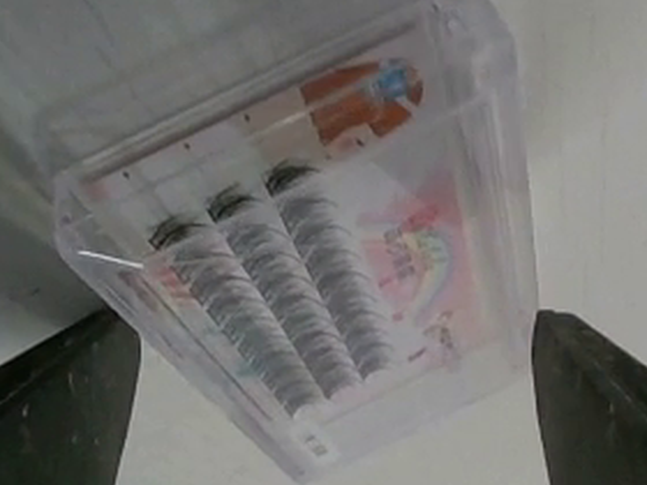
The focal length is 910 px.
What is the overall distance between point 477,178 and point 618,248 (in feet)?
0.202

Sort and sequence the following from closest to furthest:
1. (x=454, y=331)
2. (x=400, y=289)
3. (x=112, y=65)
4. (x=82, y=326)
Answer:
(x=112, y=65) < (x=82, y=326) < (x=400, y=289) < (x=454, y=331)

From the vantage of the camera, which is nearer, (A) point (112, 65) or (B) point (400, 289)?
(A) point (112, 65)

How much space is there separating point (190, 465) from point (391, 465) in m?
0.071

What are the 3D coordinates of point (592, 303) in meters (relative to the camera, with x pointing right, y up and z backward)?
(0.066, -0.015, -0.220)

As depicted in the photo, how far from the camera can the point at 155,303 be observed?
14.8 cm

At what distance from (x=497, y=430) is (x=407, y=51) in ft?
0.545

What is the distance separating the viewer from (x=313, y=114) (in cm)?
12.8

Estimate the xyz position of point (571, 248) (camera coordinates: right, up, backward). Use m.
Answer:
(0.054, -0.001, -0.193)

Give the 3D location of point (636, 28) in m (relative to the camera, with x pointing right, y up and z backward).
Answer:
(0.050, 0.034, -0.142)

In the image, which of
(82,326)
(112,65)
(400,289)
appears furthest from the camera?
(400,289)

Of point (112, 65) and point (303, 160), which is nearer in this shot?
point (112, 65)

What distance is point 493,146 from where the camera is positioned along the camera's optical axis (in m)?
0.151

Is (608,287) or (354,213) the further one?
(608,287)

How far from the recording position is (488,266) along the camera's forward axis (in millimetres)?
184

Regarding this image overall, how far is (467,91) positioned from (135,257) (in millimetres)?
56

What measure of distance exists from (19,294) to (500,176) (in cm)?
8.2

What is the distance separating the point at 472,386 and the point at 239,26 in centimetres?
14.4

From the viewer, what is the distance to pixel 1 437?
0.321 feet

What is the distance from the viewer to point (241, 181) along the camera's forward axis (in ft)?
0.437

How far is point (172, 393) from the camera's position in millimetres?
175

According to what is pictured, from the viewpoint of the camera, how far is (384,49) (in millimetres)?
124

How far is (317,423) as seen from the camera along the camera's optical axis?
211 millimetres
